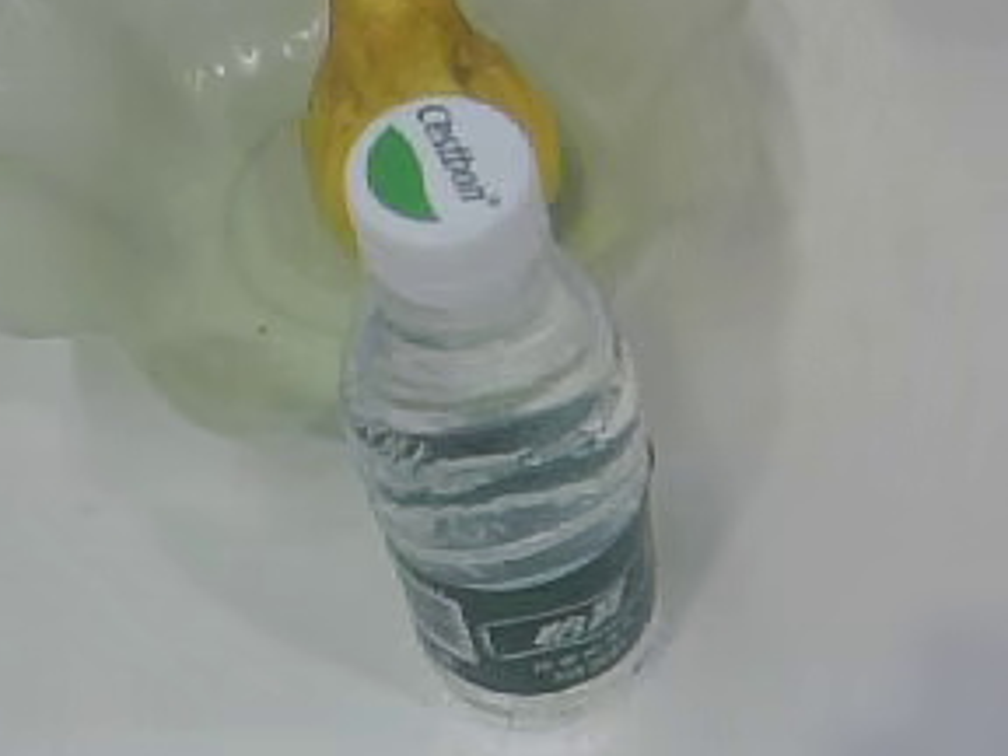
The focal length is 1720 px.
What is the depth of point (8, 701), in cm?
43.2
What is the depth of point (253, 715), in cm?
42.8
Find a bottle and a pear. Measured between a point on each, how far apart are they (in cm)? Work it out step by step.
Bottle: pixel (498, 432), depth: about 31.4 cm
Pear: pixel (404, 40), depth: about 42.9 cm
Difference in the image plane: about 11.3 cm
Depth difference = 42.9 - 31.4 = 11.5 cm
Distance = sqrt(difference in the image plane^2 + depth difference^2) = sqrt(11.3^2 + 11.5^2) = 16.1 cm
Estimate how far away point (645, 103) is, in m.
0.48
